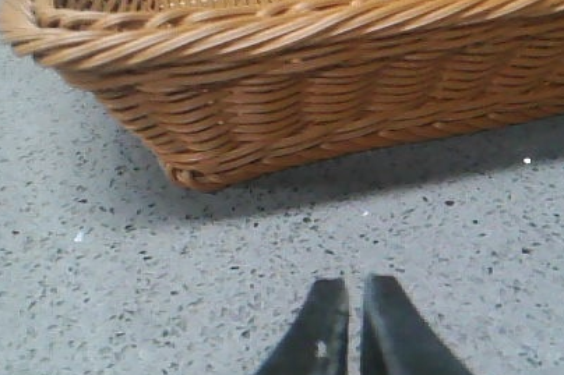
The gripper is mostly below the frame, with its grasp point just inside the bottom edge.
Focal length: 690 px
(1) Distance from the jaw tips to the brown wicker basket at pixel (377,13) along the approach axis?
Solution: 8 centimetres
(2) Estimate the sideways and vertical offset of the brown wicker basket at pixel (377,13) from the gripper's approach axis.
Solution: right by 1 centimetre, up by 5 centimetres
